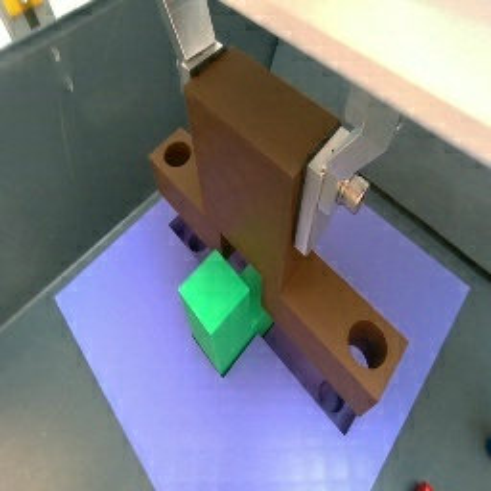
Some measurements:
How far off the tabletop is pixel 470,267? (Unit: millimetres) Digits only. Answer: 0
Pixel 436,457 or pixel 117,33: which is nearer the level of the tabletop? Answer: pixel 436,457
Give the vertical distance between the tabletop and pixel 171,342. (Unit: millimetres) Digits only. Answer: 52
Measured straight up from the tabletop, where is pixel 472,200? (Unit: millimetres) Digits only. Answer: 36
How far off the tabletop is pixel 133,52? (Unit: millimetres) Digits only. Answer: 105
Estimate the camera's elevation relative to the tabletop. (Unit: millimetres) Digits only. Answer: 260
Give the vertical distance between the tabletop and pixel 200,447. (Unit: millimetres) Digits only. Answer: 52
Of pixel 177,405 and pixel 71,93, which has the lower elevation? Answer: pixel 177,405
